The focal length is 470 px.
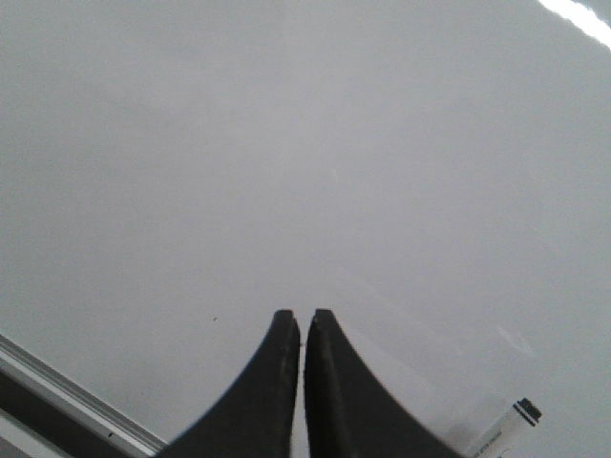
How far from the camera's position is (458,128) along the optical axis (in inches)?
11.23

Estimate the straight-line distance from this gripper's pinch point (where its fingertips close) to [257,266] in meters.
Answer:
0.178

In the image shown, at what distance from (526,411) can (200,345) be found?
19.6 cm

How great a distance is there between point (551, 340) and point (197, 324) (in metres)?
0.220

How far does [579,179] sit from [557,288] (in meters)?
0.068

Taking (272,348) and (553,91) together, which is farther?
(553,91)

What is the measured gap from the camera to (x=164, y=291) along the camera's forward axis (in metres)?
0.292

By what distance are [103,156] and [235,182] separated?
8.2cm

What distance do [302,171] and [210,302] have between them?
0.100m

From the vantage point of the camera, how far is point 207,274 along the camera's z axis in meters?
0.292

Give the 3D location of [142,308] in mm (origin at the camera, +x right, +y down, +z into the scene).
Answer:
(-101, 61, 293)

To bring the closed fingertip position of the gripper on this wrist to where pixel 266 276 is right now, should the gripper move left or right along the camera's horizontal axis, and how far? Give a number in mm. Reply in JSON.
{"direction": "left", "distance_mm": 24}

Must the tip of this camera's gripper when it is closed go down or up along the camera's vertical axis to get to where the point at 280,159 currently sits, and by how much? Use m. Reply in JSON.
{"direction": "up", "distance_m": 0.064}

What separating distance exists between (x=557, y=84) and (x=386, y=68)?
102mm

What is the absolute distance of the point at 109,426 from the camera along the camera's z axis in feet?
0.965

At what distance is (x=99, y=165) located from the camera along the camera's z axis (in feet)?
0.949

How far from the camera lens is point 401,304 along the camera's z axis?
0.294 meters

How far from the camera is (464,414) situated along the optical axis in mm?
298

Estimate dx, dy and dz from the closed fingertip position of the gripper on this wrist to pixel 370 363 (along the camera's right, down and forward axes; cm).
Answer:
(4.1, 6.3, 17.9)

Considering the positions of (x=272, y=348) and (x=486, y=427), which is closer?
(x=272, y=348)

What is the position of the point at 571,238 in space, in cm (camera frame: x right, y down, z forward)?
(16.2, 1.7, 29.0)

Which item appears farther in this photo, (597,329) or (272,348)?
(597,329)

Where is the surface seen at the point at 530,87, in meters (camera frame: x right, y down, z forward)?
(0.133, -0.073, 0.282)

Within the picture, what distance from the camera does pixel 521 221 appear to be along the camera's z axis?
29.0 cm

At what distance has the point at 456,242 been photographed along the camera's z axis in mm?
292
